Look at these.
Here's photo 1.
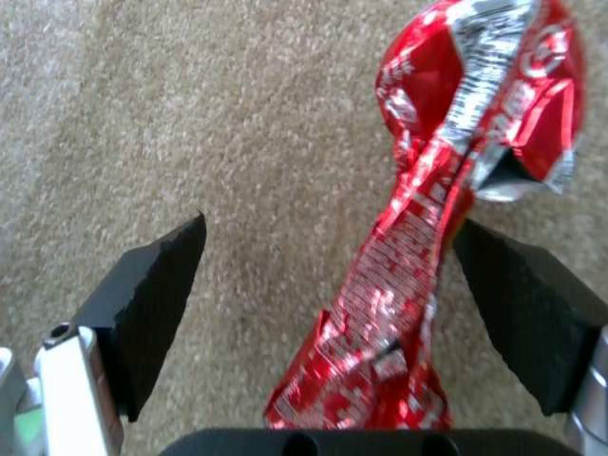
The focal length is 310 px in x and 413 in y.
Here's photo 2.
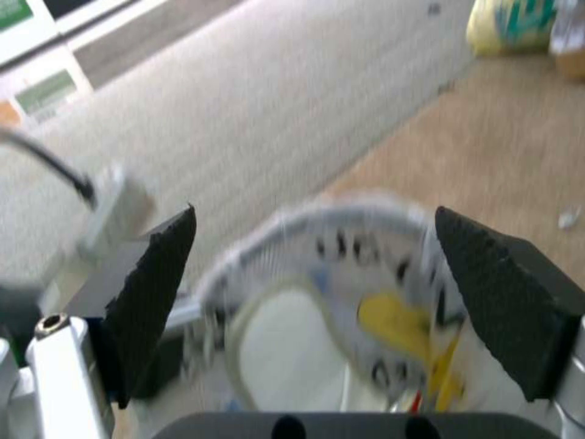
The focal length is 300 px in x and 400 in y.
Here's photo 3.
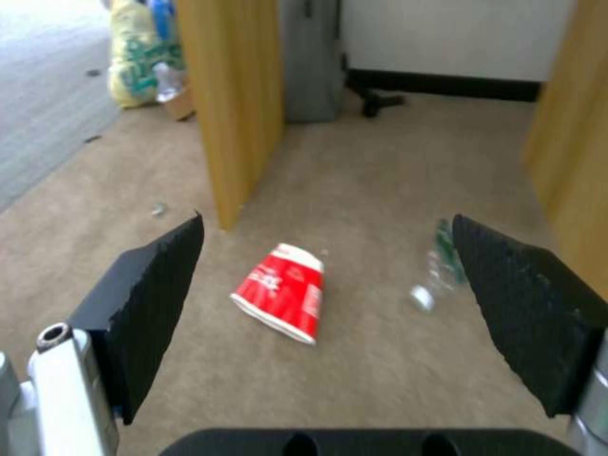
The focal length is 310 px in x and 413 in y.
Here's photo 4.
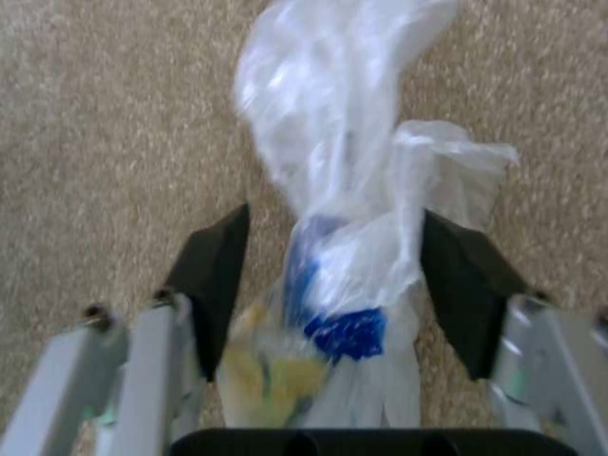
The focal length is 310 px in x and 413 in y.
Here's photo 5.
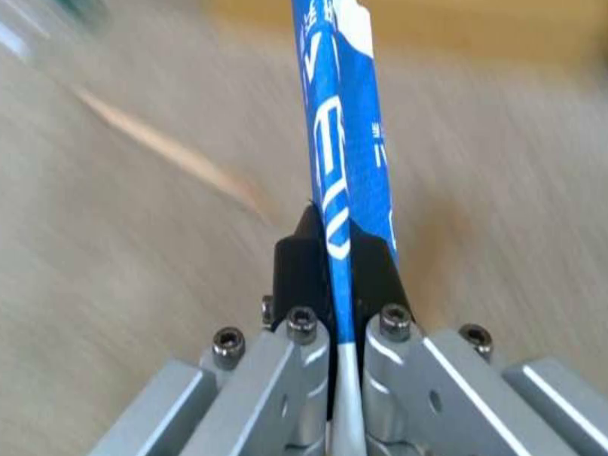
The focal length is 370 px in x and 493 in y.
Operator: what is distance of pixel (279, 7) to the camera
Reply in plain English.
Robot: The depth of pixel (279, 7) is 50.7 centimeters.
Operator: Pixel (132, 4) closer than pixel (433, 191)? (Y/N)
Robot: N
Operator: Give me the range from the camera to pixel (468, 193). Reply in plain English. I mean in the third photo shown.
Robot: From the lens, pixel (468, 193) is about 70.8 centimeters away.
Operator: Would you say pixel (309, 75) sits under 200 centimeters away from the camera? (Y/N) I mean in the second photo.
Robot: Y
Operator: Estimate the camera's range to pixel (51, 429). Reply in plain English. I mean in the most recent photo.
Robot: From the lens, pixel (51, 429) is about 30.9 centimeters away.
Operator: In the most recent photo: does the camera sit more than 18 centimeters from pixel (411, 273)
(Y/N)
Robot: Y
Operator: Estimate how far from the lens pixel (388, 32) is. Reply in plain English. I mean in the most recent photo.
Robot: The camera sees pixel (388, 32) at a depth of 52.1 centimeters.
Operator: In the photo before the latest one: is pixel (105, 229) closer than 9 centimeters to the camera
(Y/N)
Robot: N
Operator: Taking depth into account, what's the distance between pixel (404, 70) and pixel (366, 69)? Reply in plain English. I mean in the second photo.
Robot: Measured in 3D, the distance from pixel (404, 70) to pixel (366, 69) is 14.2 centimeters.
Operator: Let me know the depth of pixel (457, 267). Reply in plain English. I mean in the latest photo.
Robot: The picture puts pixel (457, 267) at a depth of 41.5 centimeters.
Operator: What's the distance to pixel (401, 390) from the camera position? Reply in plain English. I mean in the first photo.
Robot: Pixel (401, 390) sits 9.2 centimeters from the camera.
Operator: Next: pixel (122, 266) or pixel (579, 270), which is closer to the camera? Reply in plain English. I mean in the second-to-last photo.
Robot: Comparing how far pixel (122, 266) and pixel (579, 270) are from the camera, the nearer is pixel (579, 270).
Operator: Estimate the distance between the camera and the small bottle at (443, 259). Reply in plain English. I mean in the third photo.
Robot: The range from the camera to the small bottle at (443, 259) is 52.8 centimeters.
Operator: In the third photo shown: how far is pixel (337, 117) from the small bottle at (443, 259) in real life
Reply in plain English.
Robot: The estimated distance from pixel (337, 117) to the small bottle at (443, 259) is 54.7 centimeters.
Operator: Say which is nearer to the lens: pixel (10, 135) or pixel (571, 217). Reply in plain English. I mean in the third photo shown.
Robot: For pixel (10, 135) versus pixel (571, 217), closer to the camera is pixel (571, 217).
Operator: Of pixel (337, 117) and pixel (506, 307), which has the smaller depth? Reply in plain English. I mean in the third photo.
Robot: Of the two, pixel (337, 117) and pixel (506, 307), the one nearest the camera is pixel (506, 307).
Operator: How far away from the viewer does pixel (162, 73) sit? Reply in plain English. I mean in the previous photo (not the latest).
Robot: The distance from the camera to pixel (162, 73) is 16.4 centimeters.
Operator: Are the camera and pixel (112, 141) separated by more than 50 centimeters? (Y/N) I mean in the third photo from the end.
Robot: Y
